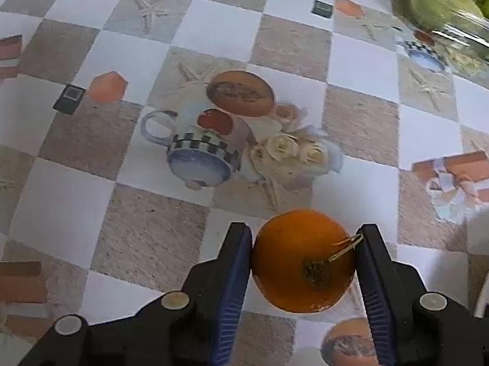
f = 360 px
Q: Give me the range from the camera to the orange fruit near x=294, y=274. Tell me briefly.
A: Seen from the camera, the orange fruit near x=294, y=274 lies at a depth of 4.3 inches.
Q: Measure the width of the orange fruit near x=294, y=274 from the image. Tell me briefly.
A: Side to side, the width of the orange fruit near x=294, y=274 is about 1.4 inches.
